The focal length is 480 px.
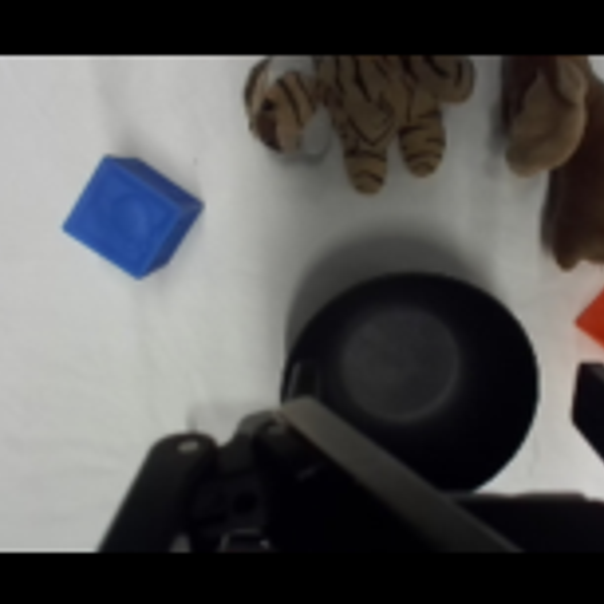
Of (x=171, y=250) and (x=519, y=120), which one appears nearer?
(x=519, y=120)

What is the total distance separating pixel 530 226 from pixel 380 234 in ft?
0.378

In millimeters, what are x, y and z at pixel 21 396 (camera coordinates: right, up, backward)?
(-219, -75, -401)

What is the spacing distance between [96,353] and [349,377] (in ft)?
0.648

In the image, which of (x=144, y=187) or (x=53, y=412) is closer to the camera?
(x=144, y=187)

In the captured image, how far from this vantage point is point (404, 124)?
0.319 m

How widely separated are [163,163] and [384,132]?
0.551 ft

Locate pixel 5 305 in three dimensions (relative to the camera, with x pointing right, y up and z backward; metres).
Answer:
(-0.220, -0.003, -0.385)

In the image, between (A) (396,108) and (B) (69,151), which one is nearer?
(A) (396,108)

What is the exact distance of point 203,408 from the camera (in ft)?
1.298

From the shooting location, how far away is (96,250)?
31.8cm

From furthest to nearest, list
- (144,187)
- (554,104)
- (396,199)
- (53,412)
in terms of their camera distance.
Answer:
(53,412)
(396,199)
(144,187)
(554,104)

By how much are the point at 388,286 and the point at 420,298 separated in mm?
34

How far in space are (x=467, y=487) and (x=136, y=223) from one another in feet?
0.946

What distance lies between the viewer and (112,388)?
396 mm

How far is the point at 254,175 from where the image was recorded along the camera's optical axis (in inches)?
13.91

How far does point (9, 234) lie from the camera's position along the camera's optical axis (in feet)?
1.223

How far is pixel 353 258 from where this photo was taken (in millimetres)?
362

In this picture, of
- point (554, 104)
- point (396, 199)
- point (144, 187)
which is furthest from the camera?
point (396, 199)

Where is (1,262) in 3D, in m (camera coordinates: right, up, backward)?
(-0.219, 0.029, -0.377)

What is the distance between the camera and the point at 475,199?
0.347 metres

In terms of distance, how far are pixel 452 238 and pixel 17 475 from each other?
400mm

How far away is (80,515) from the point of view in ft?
1.386
